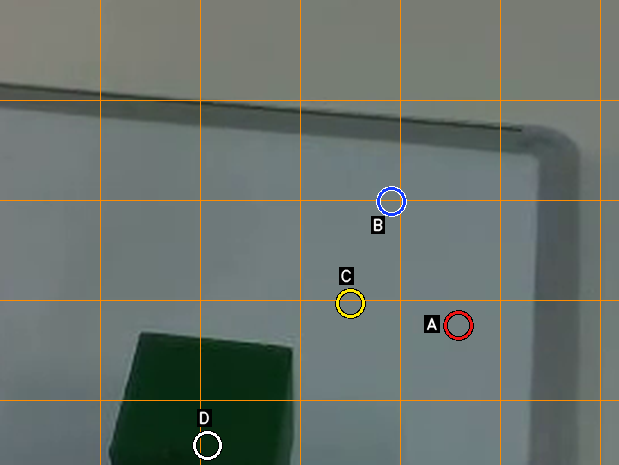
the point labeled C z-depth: 0.52 metres
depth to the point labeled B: 0.56 metres
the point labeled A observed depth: 0.51 metres
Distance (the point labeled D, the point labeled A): 0.14 metres
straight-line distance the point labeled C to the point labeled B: 0.06 metres
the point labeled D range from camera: 0.41 metres
